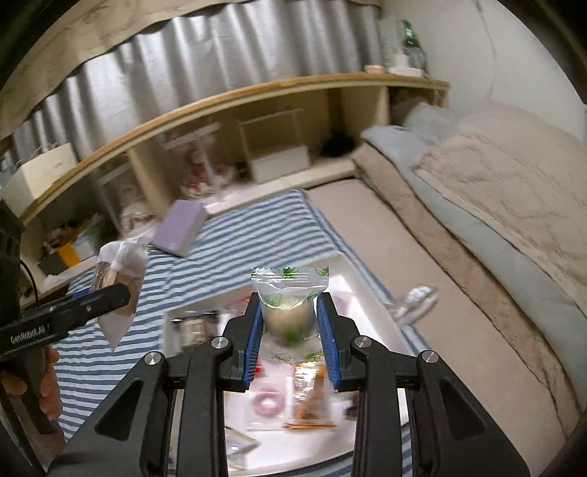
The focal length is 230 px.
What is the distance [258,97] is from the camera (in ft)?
1.434

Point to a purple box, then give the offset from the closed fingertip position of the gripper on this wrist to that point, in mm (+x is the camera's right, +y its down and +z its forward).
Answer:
(180, 228), offset (-252, -65, 351)

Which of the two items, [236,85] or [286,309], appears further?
[236,85]

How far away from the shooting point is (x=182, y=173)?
59.0 cm

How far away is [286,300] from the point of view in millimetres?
112

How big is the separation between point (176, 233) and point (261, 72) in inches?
23.65

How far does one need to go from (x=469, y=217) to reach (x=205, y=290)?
1.646ft

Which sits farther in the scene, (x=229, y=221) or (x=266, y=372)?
(x=229, y=221)

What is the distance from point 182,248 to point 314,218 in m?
0.301

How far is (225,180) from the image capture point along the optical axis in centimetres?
60.1

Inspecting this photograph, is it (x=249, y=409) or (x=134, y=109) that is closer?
(x=249, y=409)

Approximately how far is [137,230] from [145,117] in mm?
403

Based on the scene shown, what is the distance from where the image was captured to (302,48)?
0.600 meters

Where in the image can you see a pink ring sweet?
[266, 402]

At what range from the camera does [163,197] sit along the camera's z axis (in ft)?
1.761

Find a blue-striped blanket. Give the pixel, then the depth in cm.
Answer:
(228,257), 44.7 cm

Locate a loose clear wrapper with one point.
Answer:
[416, 299]

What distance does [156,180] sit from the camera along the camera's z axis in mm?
505

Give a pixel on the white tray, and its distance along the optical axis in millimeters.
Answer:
[371, 294], 292 millimeters

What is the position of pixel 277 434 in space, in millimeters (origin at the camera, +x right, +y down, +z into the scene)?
(-14, 239, 201)

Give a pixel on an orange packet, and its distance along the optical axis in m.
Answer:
[310, 400], 0.215 m

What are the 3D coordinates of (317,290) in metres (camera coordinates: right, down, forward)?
(0.015, 0.026, 0.117)

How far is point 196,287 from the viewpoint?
15.65 inches
